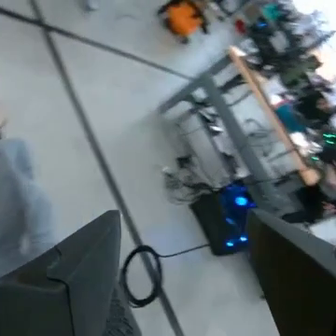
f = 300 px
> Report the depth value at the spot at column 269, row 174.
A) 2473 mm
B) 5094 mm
A)
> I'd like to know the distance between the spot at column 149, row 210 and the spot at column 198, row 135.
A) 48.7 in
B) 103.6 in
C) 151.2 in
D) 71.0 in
A)
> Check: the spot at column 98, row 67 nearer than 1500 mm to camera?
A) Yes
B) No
B)
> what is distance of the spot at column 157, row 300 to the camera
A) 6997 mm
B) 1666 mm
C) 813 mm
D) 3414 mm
B)
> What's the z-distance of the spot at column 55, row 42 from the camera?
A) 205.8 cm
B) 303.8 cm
A)
